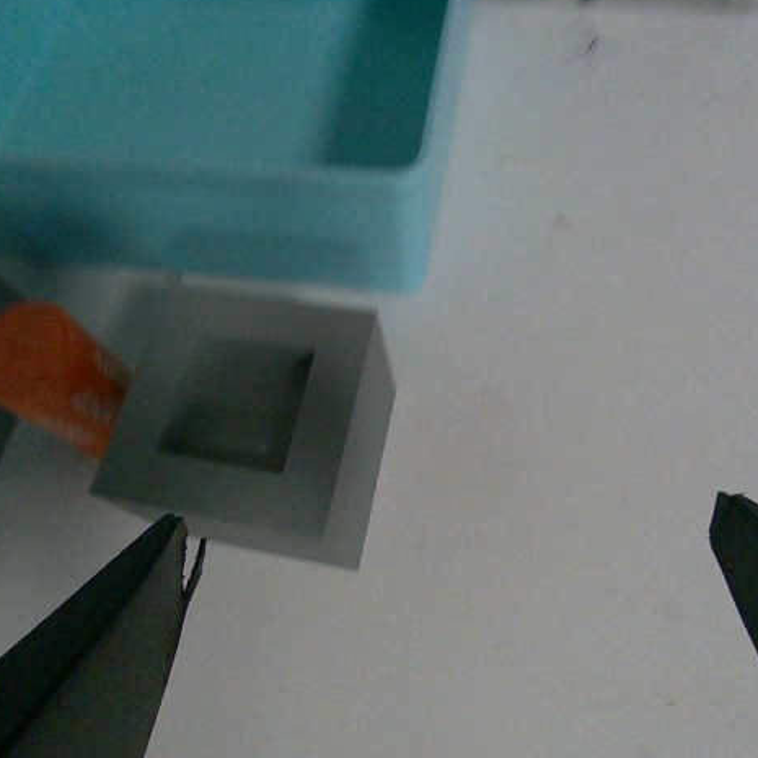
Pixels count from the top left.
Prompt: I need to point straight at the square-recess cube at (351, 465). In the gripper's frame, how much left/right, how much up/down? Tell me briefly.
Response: Move 0.6 inches left and 3.2 inches down.

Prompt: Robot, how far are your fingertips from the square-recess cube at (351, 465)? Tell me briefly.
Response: That's about 5.7 inches.

